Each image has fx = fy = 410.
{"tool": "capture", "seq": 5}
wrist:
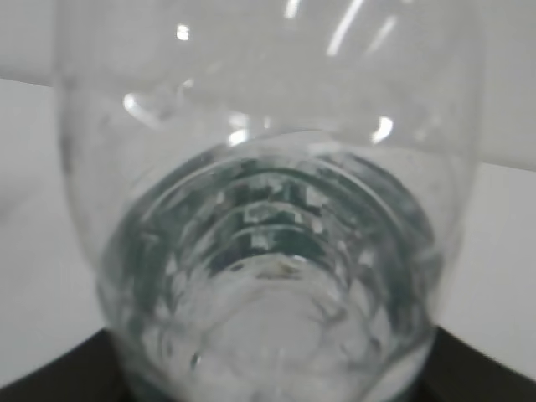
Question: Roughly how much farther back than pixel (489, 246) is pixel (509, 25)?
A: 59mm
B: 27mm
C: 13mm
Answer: A: 59mm

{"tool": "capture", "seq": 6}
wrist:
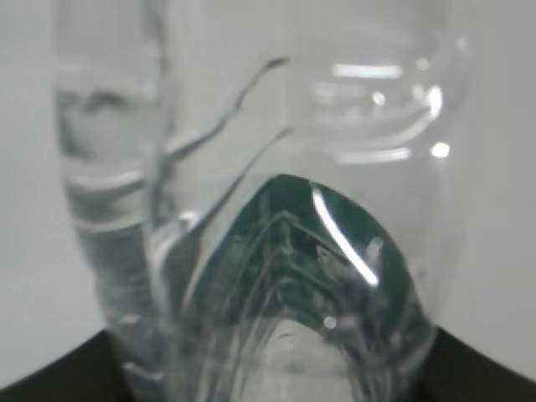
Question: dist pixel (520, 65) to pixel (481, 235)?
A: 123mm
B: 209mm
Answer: A: 123mm

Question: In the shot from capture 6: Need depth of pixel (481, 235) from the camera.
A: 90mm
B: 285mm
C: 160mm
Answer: B: 285mm

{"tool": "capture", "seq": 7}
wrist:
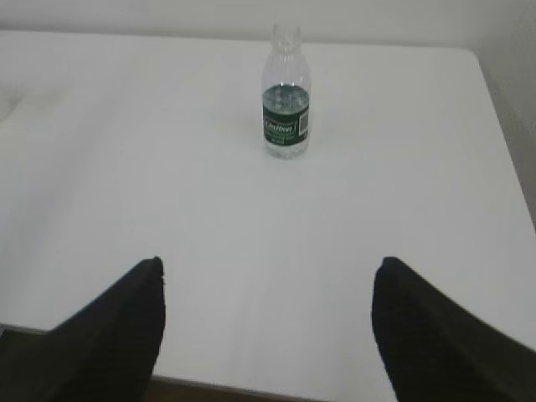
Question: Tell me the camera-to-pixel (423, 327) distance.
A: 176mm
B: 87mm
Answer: B: 87mm

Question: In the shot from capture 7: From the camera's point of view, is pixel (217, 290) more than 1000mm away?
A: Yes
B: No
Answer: B: No

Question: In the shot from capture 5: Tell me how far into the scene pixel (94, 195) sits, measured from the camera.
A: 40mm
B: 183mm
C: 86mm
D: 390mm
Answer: D: 390mm

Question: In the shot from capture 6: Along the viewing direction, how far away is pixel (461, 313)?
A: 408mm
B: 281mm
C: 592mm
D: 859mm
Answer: B: 281mm

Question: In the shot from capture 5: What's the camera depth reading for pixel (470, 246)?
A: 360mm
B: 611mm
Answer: A: 360mm

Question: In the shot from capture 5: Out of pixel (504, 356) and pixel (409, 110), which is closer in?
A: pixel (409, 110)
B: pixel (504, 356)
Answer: B: pixel (504, 356)

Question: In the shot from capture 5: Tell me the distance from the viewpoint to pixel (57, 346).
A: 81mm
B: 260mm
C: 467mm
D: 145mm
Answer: B: 260mm

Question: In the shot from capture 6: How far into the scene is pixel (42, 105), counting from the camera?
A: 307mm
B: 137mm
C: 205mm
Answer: A: 307mm

